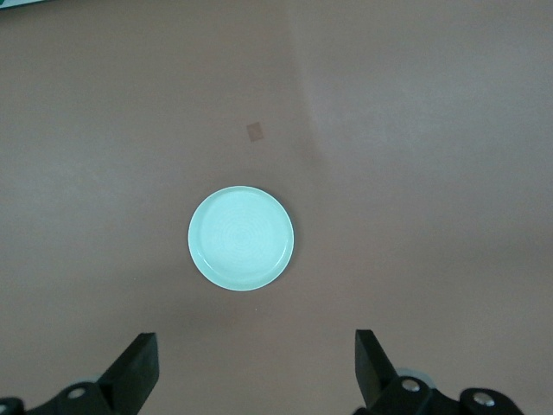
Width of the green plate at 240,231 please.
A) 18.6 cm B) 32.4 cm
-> A
